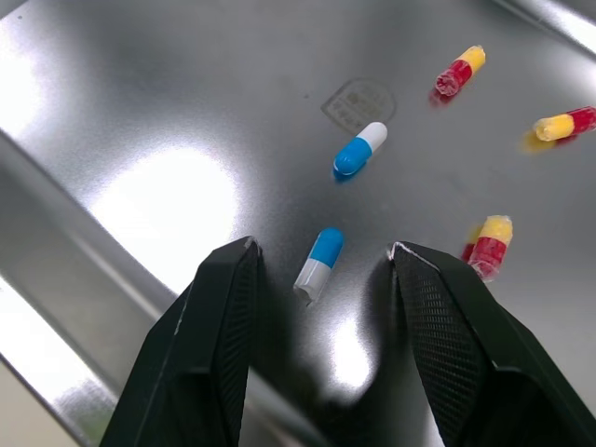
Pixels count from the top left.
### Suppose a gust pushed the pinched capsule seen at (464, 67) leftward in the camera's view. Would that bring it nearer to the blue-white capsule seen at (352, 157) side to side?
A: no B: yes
B

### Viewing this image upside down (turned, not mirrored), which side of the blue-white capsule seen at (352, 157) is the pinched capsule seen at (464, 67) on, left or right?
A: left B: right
A

